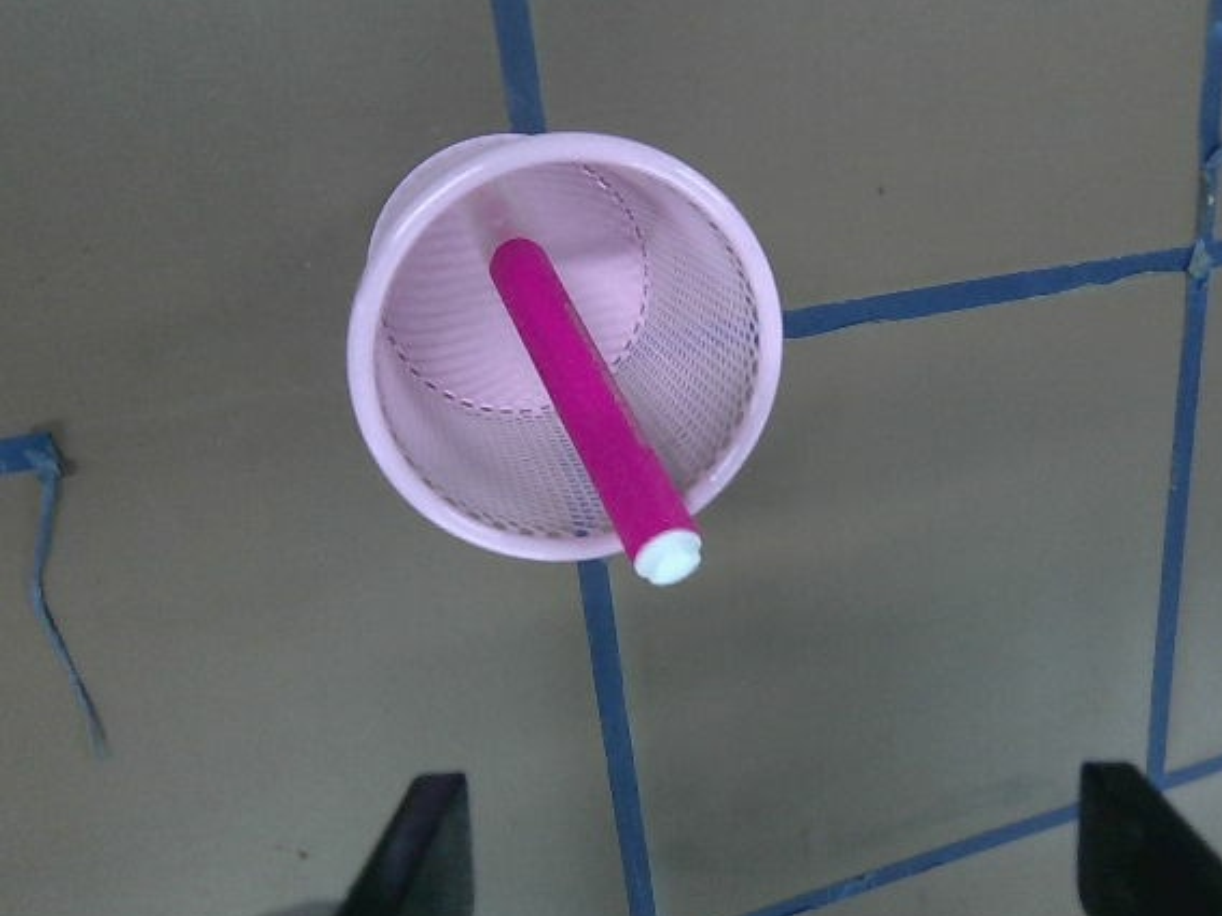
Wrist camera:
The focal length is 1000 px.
The cup @ x=429, y=479 appears at a camera distance of 21.2 centimetres.
The range from the camera to the pen @ x=589, y=410 is 22.3 centimetres.
From the image, the width of the pen @ x=589, y=410 is estimated at 1.4 centimetres.
